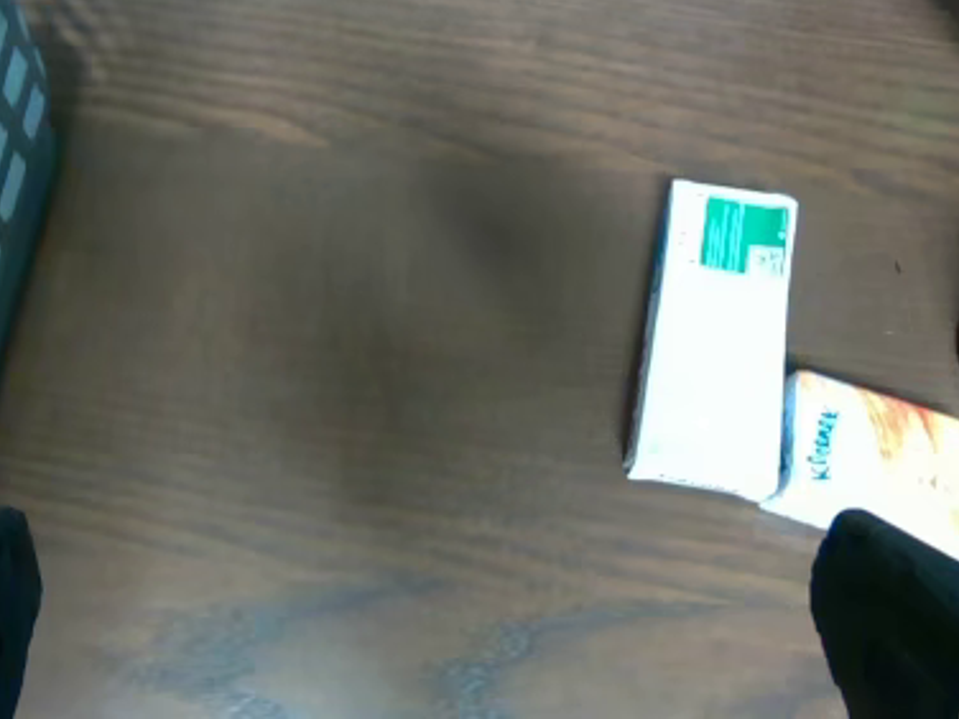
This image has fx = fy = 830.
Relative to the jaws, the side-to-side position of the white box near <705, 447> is 0.102 m to the right.
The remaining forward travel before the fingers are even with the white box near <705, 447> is 0.169 m.
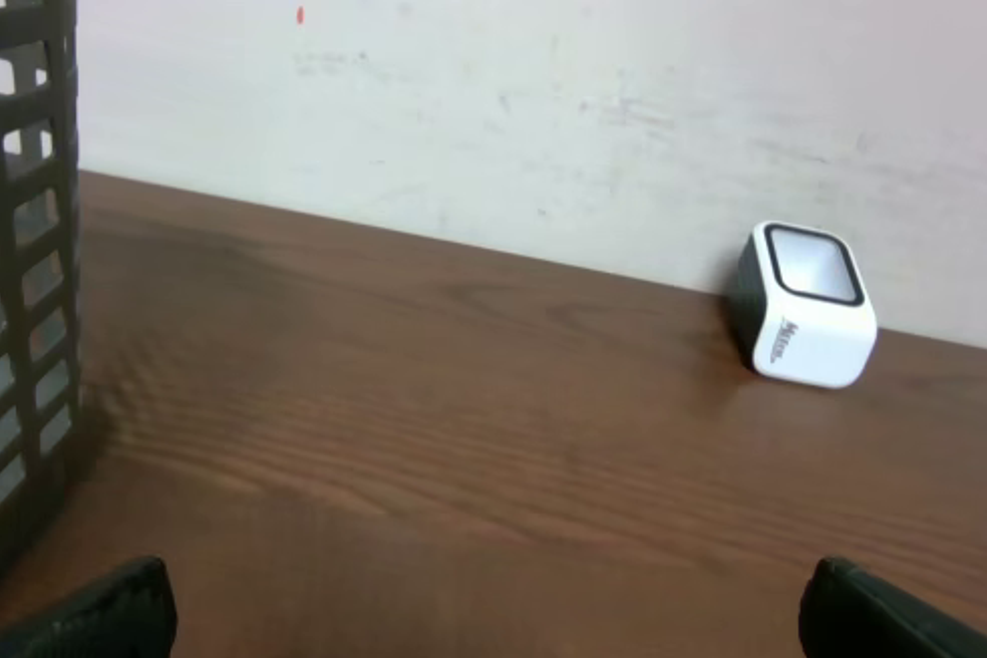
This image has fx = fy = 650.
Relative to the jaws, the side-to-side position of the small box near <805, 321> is 0.227 m to the right.
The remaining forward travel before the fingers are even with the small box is 0.357 m.
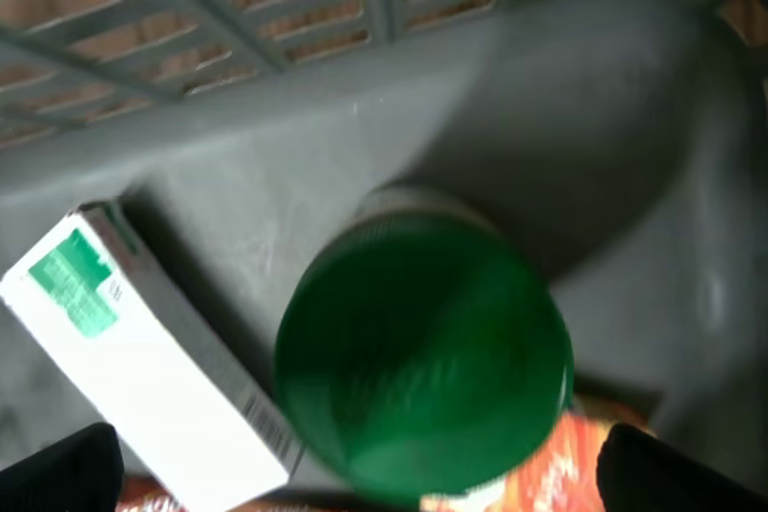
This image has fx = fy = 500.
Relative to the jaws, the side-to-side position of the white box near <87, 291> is 0.095 m to the left.
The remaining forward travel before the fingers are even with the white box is 0.084 m.
